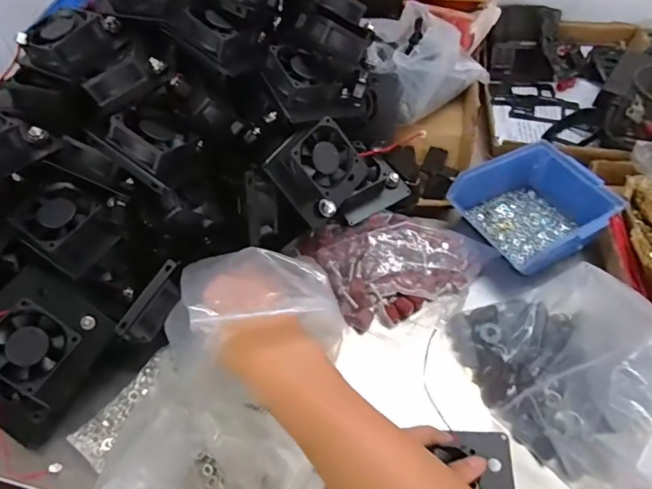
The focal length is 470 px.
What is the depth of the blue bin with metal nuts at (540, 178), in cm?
52.3
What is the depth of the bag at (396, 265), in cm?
49.7
